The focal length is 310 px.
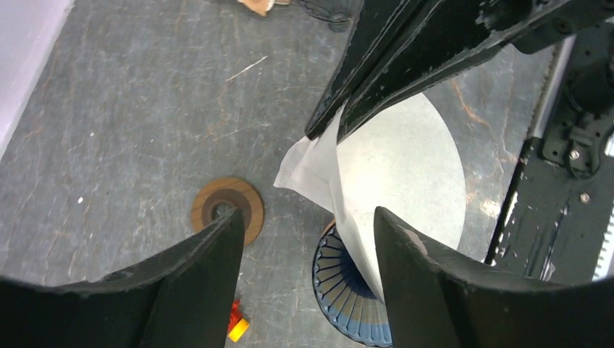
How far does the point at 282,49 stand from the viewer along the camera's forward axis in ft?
1.48

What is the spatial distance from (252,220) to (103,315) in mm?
369

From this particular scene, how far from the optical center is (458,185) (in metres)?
0.15

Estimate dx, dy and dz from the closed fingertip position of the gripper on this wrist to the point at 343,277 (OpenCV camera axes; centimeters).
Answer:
(2.8, 6.7, 11.2)

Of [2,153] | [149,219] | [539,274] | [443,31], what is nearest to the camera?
[443,31]

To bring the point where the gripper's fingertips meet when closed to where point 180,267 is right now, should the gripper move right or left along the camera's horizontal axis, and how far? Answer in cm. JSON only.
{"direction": "left", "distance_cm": 3.2}

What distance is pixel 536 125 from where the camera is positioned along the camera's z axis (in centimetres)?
40.5

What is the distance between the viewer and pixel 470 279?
0.07m

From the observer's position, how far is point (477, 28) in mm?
75

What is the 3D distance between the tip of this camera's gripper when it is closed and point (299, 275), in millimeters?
287

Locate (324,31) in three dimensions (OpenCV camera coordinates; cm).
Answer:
(1.7, -20.6, 44.8)

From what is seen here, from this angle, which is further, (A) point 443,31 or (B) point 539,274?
(B) point 539,274

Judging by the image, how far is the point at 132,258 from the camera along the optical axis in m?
0.44

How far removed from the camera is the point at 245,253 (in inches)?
16.62

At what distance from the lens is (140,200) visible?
44.4 centimetres

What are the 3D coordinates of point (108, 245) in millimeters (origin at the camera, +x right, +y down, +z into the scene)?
(-288, 100, 441)

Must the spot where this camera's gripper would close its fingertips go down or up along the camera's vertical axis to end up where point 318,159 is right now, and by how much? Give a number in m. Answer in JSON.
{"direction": "up", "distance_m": 0.025}

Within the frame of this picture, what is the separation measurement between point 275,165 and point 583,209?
0.39m

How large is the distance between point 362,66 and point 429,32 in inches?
0.84

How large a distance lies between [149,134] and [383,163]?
41.6 centimetres

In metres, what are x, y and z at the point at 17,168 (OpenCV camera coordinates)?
(-0.445, -0.010, 0.468)

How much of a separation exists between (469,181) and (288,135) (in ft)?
0.81

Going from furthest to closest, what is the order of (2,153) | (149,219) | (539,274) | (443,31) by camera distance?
1. (2,153)
2. (149,219)
3. (539,274)
4. (443,31)

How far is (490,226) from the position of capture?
397 mm

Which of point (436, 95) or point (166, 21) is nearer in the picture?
point (436, 95)

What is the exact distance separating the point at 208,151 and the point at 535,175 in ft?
1.44

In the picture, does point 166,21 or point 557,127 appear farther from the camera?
point 166,21
